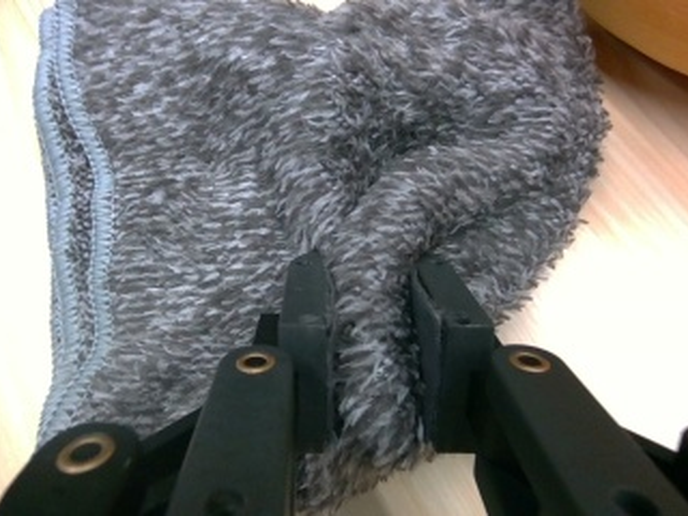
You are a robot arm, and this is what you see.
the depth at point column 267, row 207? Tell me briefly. Approximately 10.7 cm.
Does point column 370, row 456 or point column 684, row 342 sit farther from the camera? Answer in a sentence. It's point column 684, row 342.
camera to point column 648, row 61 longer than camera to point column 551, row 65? yep
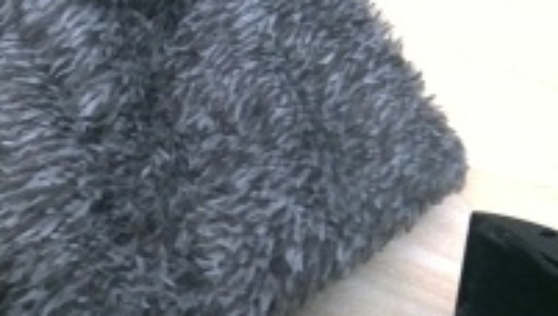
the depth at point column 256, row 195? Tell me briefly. Approximately 12.6 cm.
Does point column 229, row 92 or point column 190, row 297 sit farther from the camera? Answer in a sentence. It's point column 229, row 92.
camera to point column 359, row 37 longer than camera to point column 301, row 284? yep
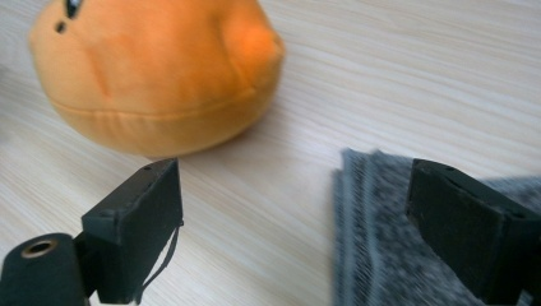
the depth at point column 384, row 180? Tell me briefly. Approximately 15.3 cm.
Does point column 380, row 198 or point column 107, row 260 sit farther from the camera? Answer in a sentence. It's point column 380, row 198.
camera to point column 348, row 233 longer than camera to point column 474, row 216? yep
